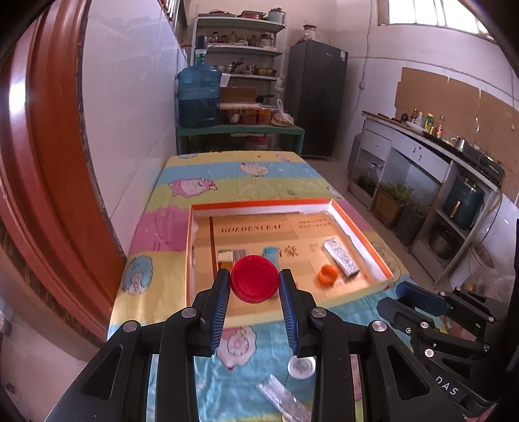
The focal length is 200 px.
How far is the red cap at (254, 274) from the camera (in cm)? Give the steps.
Physical size ≈ 3.0 cm
Edges: (254, 255), (254, 303)
Size in pixels = 303 − 255 = 48 px
Depth = focal length × physical size / size in pixels = 200 × 3.0 / 48 = 12.5 cm
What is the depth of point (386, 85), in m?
1.41
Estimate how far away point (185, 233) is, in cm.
34.7
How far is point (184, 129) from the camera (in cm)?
104.3
